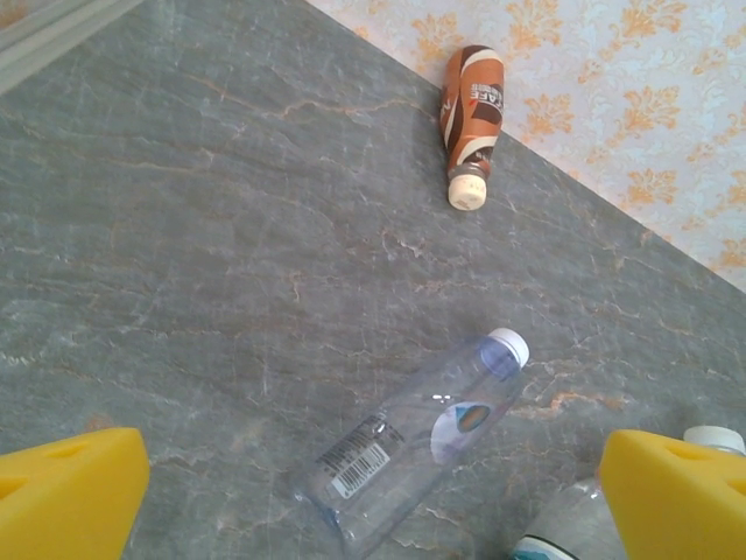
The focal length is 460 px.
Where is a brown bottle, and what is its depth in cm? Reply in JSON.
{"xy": [472, 88], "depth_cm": 41.7}
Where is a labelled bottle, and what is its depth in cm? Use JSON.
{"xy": [366, 483], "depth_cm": 22.2}
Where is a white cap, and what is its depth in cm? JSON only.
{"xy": [508, 337], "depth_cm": 31.5}
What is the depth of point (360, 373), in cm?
30.6
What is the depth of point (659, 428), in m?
0.394
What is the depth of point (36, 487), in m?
0.067
